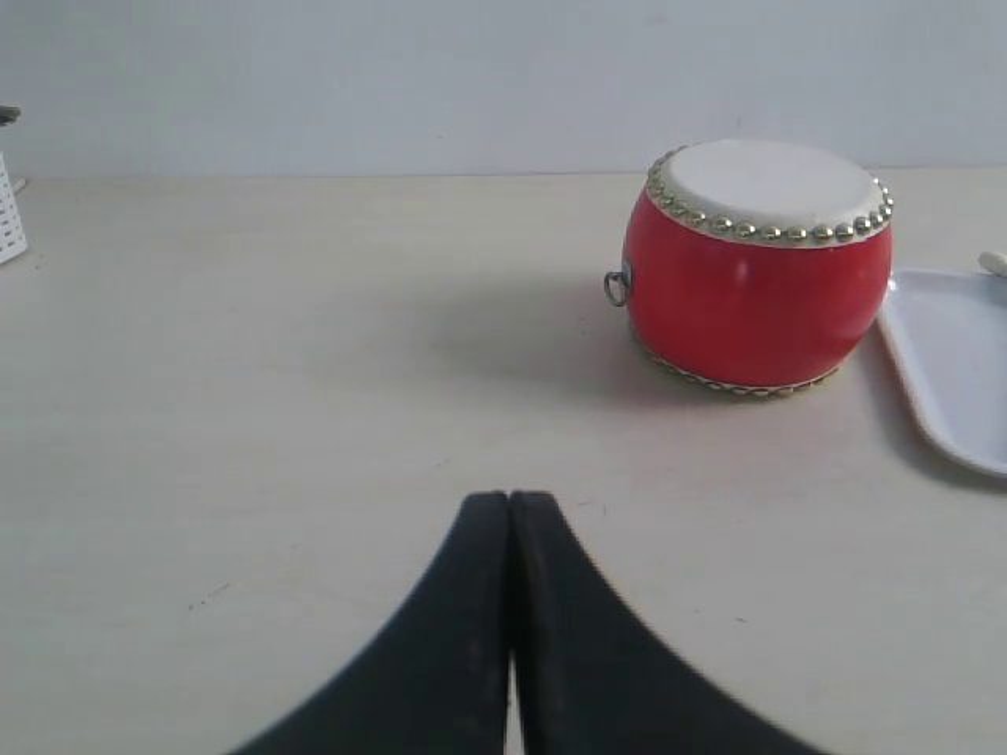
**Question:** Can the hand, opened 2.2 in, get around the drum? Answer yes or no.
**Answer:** No

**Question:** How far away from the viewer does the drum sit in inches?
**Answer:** 14.7 in

